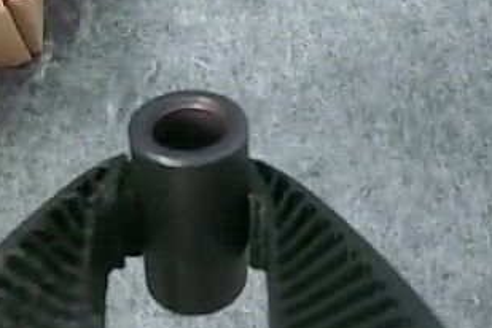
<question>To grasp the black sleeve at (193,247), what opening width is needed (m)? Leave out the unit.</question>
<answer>0.018</answer>
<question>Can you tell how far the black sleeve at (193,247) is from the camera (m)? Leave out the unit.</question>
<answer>0.123</answer>
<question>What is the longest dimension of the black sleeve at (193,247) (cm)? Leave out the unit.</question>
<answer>4.2</answer>
